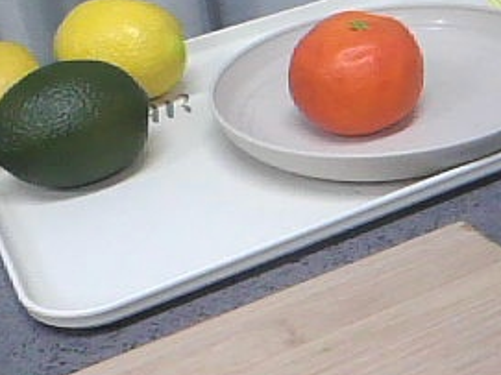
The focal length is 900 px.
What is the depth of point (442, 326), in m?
0.34
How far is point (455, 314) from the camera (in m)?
0.34
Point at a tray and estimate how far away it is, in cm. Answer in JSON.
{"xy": [200, 211], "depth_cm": 45.1}
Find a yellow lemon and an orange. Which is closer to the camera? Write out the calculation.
Yellow lemon: pixel (130, 34), depth ≈ 52.7 cm
Orange: pixel (357, 67), depth ≈ 45.3 cm
Compare the depths: 45.3 < 52.7
Answer: orange
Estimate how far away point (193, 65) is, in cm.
60.7
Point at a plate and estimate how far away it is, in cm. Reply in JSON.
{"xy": [496, 63], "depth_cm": 53.7}
